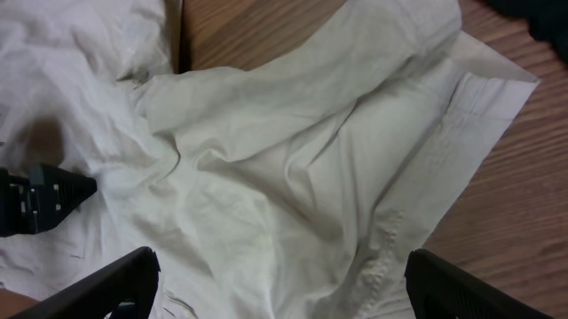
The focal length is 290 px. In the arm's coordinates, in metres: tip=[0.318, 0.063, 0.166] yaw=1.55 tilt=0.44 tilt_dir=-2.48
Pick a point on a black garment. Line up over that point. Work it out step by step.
Black garment: at (553, 22)
Spot straight below the gripper: (336, 180)
Error right in the image: about 0.149 m
Error up in the image: about 0.119 m
Image right, in the arm's axes = (cos(yaw), sin(yaw)) = (cos(1.55), sin(1.55)) = (0.021, 1.000)
Image up, in the arm's axes = (-sin(yaw), cos(yaw)) = (-1.000, 0.021)
Move = error right * image right + error up * image up = 0.149 * (0.021, 1.000) + 0.119 * (-1.000, 0.021) = (-0.116, 0.151) m
New position = tip + move = (0.318, 0.063) + (-0.116, 0.151) = (0.202, 0.214) m
Distance to move = sqrt((-0.116)^2 + 0.151^2) = 0.190 m
Lined up to begin with (within 0.02 m)? 0.190 >= 0.02, so no
